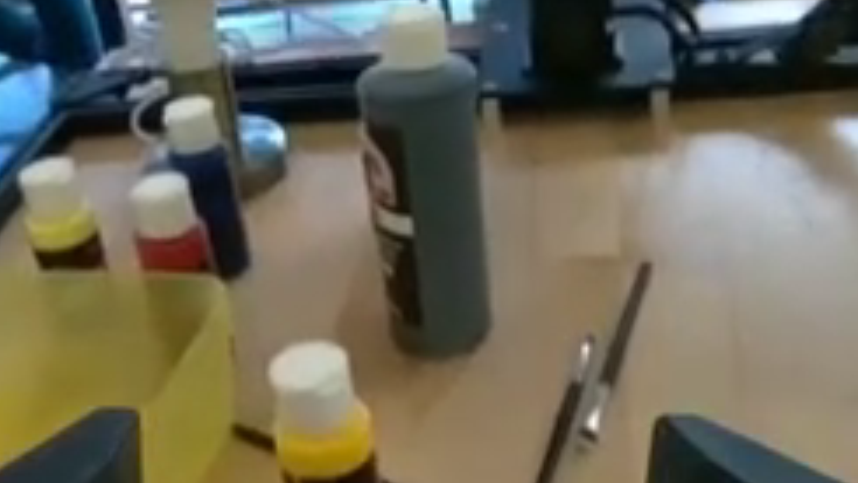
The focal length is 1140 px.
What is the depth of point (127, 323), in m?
0.529
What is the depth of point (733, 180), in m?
0.639
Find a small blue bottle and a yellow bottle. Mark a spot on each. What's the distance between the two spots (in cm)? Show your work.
Small blue bottle: pixel (194, 131), depth ≈ 59.4 cm
Yellow bottle: pixel (327, 449), depth ≈ 38.3 cm
Difference in the image plane ≈ 14.6 cm
Depth difference = 59.4 - 38.3 = 21.1 cm
Straight-line distance = √(difference in the image plane² + depth difference²) = √(14.6² + 21.1²) = 25.7 cm
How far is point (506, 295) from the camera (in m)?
0.578
